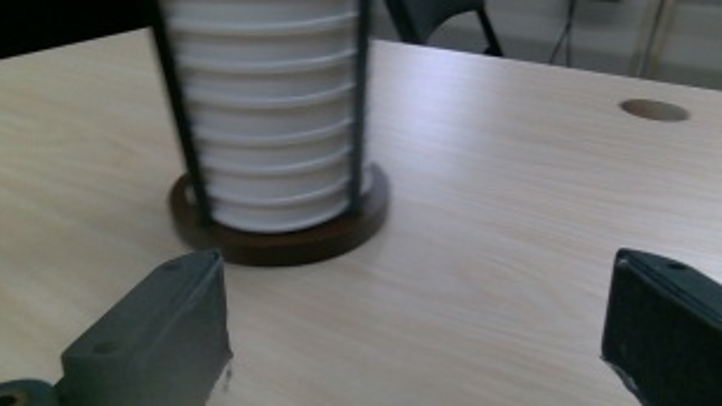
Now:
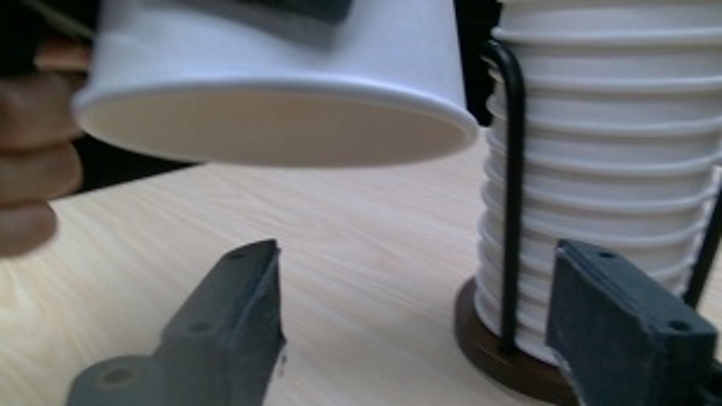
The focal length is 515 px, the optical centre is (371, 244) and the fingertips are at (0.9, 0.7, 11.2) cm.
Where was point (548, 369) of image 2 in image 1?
[251, 236]
